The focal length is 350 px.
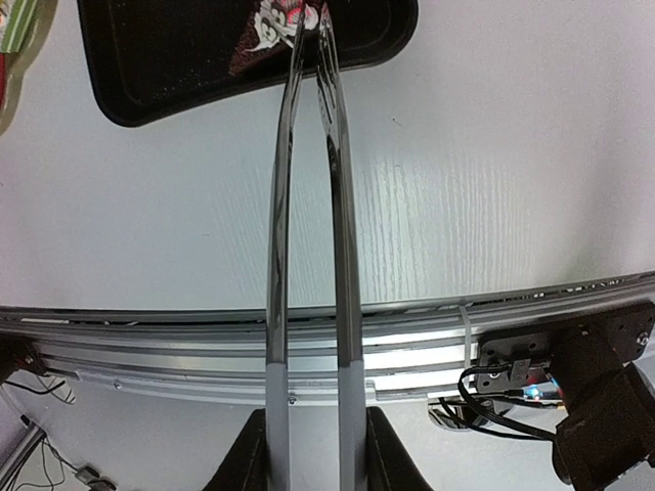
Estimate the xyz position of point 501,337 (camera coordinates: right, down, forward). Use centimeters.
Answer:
(15.8, 7.9, 27.2)

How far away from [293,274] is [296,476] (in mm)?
318

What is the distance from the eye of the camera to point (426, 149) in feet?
0.757

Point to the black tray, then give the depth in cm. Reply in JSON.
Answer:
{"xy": [204, 73], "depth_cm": 22.5}

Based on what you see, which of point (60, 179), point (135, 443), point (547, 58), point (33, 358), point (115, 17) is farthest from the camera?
point (135, 443)

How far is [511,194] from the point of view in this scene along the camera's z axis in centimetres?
23.3

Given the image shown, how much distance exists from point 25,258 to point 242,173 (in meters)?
0.339

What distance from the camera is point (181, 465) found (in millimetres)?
467

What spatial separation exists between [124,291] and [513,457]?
50.4 cm

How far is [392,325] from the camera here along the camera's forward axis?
0.954 ft

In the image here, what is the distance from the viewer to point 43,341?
0.395 metres

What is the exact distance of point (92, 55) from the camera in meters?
0.206

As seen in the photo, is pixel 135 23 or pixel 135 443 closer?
pixel 135 23

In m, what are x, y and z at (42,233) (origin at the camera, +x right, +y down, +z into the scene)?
(-0.321, -0.015, 0.319)

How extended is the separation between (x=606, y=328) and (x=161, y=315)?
0.448 m

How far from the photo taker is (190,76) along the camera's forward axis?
0.227 m

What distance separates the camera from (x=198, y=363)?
33.9 cm
